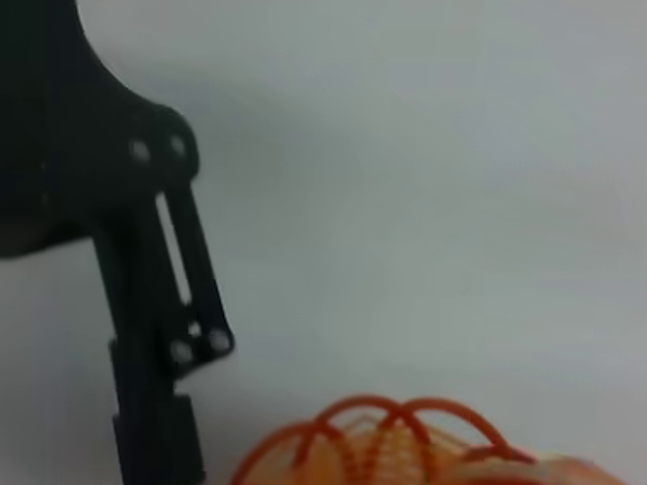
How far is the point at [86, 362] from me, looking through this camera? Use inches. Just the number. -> 12.7
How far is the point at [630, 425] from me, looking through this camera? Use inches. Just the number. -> 14.4
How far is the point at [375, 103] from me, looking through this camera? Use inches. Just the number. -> 16.7
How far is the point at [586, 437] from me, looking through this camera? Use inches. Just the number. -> 14.1
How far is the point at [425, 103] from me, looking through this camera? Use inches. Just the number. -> 17.0
